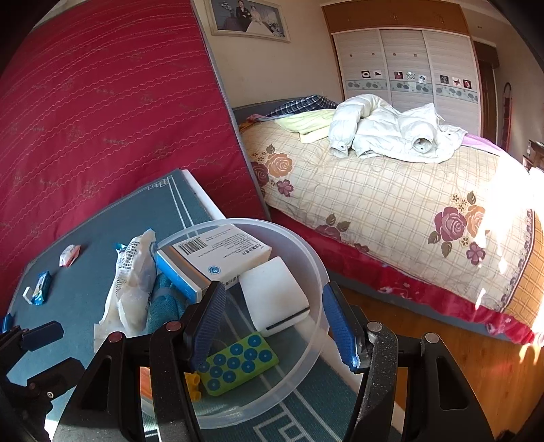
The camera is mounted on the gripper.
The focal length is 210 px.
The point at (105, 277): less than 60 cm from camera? Yes
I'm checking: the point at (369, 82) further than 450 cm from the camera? No
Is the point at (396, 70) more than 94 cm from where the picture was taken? Yes
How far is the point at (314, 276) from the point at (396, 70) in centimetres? They're about 357 cm apart.
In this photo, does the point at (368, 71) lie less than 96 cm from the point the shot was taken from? No
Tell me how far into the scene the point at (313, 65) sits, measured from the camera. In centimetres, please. Depth: 219 cm.
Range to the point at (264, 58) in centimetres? About 168 cm from the camera.
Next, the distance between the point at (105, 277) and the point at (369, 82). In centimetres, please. Somewhere around 372 cm.
